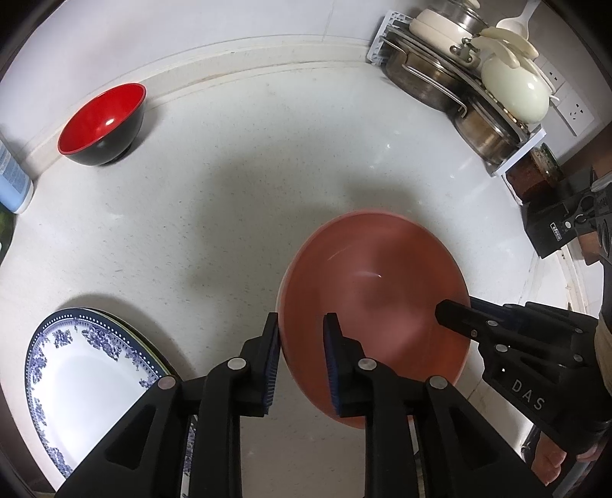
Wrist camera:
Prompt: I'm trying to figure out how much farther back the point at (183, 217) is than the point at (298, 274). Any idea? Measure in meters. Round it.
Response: 0.05m

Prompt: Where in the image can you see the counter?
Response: (214, 215)

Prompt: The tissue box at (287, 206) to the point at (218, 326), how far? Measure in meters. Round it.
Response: I can't answer that: there isn't a tissue box in the photo.

